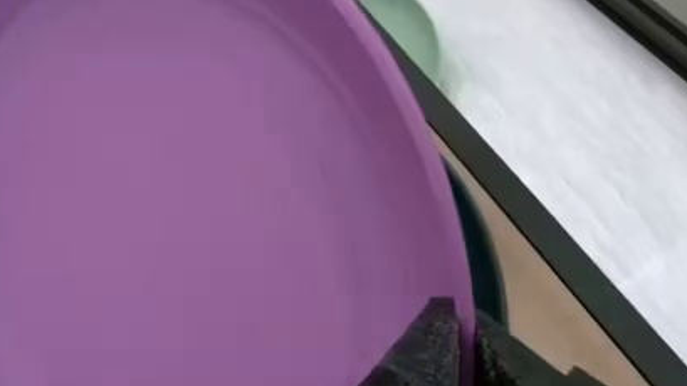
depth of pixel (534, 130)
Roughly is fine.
37 cm
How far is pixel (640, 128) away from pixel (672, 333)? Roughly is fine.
14 cm
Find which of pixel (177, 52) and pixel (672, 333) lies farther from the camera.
pixel (672, 333)
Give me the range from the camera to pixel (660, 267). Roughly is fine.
30 cm
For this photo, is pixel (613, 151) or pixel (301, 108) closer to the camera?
pixel (301, 108)
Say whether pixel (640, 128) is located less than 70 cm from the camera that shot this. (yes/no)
yes
